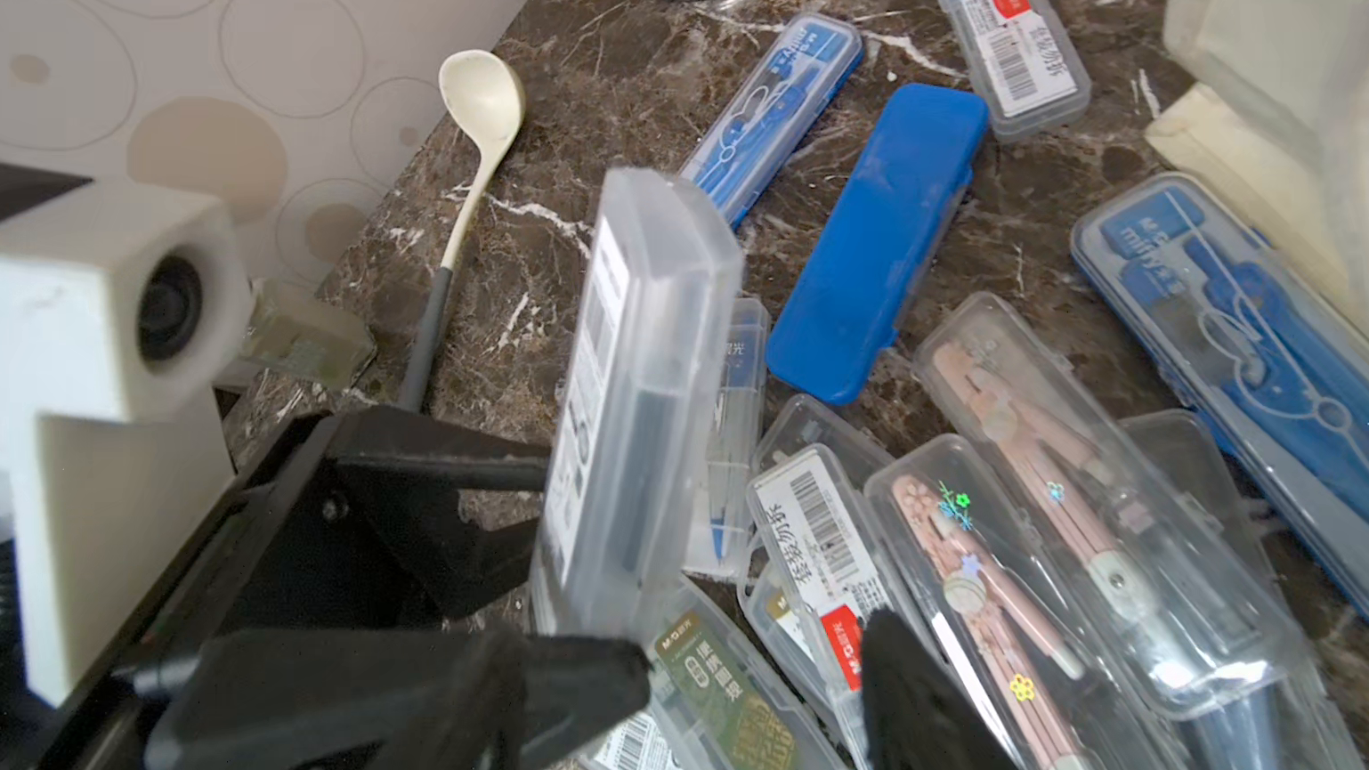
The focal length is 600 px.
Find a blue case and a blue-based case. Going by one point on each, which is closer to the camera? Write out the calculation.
Blue case: at (909, 178), depth ≈ 29.2 cm
Blue-based case: at (814, 55), depth ≈ 35.0 cm
Depths: 29.2 < 35.0
Closer to the camera: blue case
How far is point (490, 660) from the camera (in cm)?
8.3
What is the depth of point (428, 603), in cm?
17.7
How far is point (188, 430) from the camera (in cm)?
12.8
